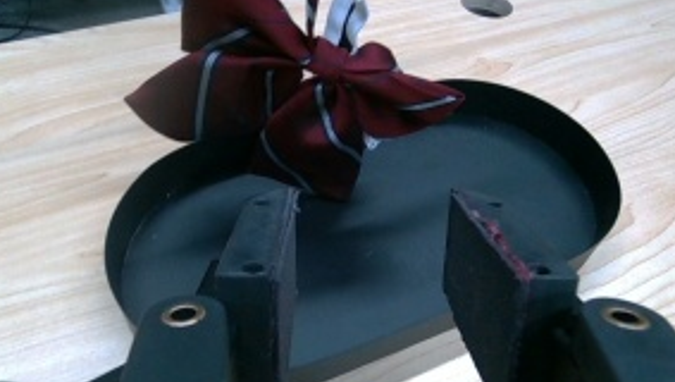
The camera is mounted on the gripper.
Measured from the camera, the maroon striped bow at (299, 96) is 25.3 cm away.
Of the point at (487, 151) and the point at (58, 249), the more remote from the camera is the point at (487, 151).
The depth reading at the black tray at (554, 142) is 36.1 cm.
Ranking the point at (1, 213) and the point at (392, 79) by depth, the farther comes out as the point at (1, 213).
